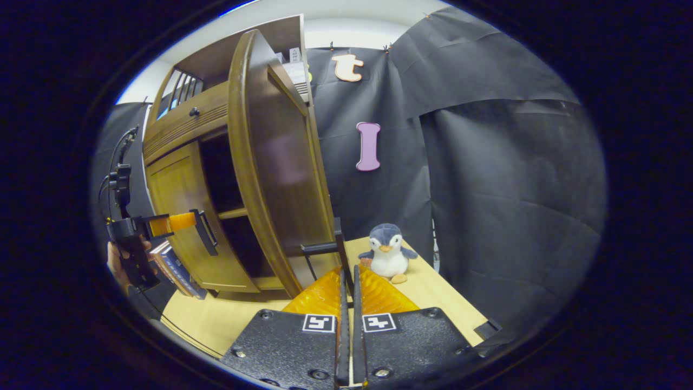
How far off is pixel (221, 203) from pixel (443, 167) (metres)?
~0.895 metres
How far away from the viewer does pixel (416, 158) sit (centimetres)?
95.3 centimetres or so.
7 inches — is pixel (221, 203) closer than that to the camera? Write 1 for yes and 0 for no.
0
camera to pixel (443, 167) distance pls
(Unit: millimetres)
Somewhere near 716 millimetres.
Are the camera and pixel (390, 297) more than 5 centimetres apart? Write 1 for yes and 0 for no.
1
